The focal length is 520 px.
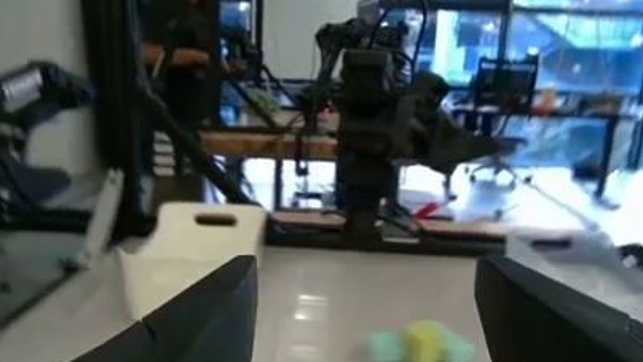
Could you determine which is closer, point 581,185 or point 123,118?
point 123,118

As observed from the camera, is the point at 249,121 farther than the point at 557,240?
Yes

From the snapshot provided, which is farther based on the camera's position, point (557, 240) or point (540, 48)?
point (540, 48)

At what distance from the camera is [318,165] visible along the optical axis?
1.771 metres

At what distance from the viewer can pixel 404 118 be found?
56.6 centimetres

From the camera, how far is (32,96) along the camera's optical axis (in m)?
0.802

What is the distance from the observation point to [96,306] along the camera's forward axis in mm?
574

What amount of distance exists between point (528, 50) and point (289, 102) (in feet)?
9.565

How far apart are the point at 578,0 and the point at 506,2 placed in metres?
0.570

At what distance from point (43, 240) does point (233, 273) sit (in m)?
0.820

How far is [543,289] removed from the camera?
8.5cm

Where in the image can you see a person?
(177, 7)

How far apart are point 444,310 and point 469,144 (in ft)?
0.640

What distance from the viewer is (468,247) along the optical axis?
0.756m

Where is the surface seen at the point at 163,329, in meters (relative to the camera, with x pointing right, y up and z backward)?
(-0.022, -0.021, -0.072)

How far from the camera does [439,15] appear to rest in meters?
4.333

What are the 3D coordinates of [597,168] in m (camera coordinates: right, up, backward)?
(2.330, 0.108, -4.318)

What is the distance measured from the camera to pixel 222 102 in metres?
2.042
